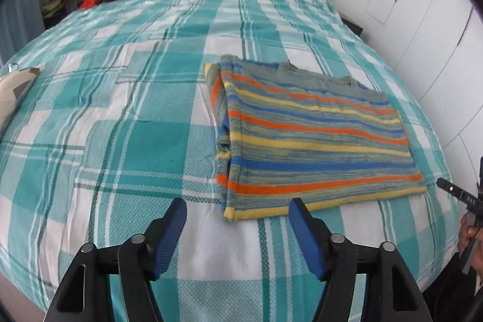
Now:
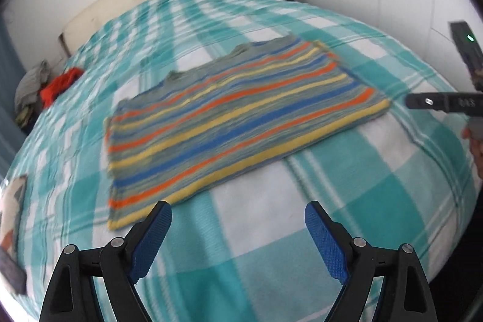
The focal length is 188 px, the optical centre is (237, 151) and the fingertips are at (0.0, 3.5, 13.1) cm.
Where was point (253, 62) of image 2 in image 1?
[360, 104]
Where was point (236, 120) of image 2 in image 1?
[358, 155]
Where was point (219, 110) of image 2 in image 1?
[349, 140]
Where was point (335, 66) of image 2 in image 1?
[406, 144]
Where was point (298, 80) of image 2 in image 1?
[388, 142]
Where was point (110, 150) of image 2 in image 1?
[234, 114]
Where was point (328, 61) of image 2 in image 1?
[403, 137]
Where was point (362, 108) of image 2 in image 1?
[414, 185]
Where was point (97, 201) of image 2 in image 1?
[187, 166]
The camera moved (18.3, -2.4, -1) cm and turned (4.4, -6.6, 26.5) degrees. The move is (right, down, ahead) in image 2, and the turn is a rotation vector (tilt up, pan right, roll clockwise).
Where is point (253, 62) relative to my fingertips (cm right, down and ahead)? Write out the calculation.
Match in image 1: (360, 104)
Lens distortion: too large to triangulate
Depth by eye ≈ 29.8 cm
Right of the camera ≈ 2.8 cm
Down from the camera ≈ -15.3 cm
From the fingertips = (right, down, depth) − fingertips = (2.8, -15.3, 29.8) − (0.0, 3.5, 13.1) = (2.8, -18.8, 16.7) cm
If I closed now, would that point be between the fingertips? no
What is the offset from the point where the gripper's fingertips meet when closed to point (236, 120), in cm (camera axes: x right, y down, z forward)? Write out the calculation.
Match in image 1: (358, 155)
Lens distortion: too large to triangulate
Depth by eye ≈ 21.9 cm
Right of the camera = (x − centre x) × depth / focal length = (236 − 237) × 21.9 / 188 = -0.1 cm
Down from the camera = (y − centre y) × depth / focal length = (120 − 151) × 21.9 / 188 = -3.6 cm
From the fingertips = (right, down, depth) − fingertips = (-0.1, -3.6, 21.9) − (0.0, 3.5, 13.1) = (-0.1, -7.1, 8.8) cm
If I closed now, would that point be between the fingertips? no
